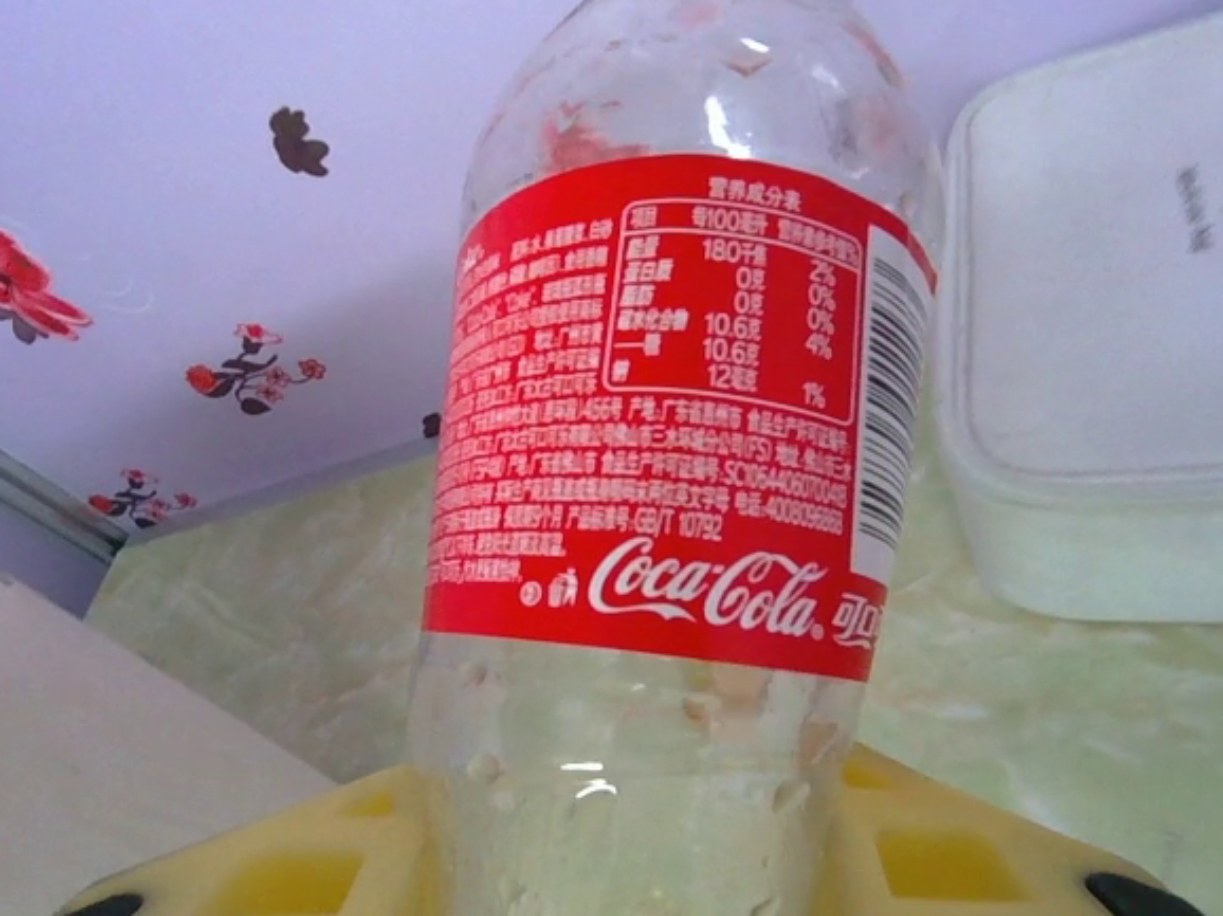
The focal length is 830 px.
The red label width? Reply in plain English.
Something like 46 millimeters.

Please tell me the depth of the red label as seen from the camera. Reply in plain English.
The depth is 68 millimeters.

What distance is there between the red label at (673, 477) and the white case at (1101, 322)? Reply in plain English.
Roughly 298 millimeters in a straight line.

